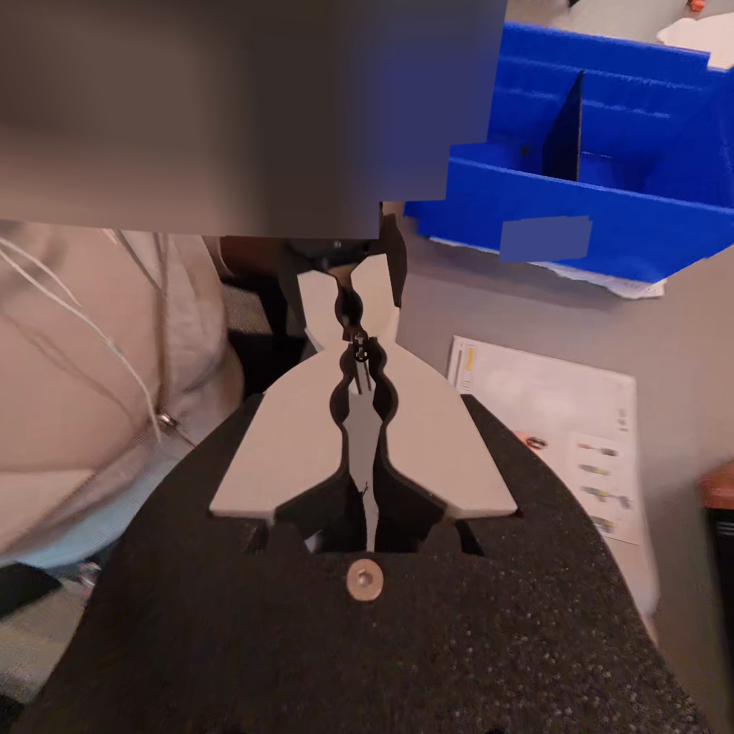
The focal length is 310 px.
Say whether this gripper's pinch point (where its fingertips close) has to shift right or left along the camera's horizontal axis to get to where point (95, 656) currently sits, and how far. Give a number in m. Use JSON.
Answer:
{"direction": "left", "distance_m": 0.038}

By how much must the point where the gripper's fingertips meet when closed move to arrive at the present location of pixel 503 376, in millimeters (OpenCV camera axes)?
(133, 19, 155)

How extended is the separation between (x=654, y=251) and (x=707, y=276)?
120 mm

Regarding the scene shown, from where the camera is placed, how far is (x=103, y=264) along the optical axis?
0.637 ft

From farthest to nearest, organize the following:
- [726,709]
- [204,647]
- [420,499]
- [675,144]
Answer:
[675,144] > [726,709] > [420,499] > [204,647]

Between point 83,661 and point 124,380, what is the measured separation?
0.684 ft

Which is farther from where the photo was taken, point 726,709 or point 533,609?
point 726,709

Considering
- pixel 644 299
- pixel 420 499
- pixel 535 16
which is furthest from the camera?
pixel 535 16

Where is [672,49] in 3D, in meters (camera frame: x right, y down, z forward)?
(0.305, -0.317, 0.307)

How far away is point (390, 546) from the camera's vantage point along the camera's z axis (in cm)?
24.5

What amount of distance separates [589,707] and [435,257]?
0.354 m

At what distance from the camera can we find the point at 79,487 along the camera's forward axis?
0.186 m

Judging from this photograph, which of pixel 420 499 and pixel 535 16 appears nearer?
pixel 420 499

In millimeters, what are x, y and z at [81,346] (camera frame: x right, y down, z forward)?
(-172, -13, 186)

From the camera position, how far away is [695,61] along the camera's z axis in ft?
1.011

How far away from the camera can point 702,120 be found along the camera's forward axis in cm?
32.9

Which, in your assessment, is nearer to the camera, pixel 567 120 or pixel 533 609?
pixel 533 609

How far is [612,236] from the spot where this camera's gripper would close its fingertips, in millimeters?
293

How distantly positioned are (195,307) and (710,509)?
0.447 meters

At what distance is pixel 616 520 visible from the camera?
0.831 ft

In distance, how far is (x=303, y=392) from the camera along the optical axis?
0.095 meters

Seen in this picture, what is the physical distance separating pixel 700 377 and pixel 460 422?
1.219 feet

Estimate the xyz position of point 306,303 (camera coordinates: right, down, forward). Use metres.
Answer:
(-0.041, -0.043, 0.209)

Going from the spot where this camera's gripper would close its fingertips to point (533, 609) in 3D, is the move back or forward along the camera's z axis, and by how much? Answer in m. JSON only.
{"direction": "back", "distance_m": 0.097}

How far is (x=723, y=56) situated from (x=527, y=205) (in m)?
0.509

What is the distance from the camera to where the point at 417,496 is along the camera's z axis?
6.6 cm

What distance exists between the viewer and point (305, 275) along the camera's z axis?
0.703ft
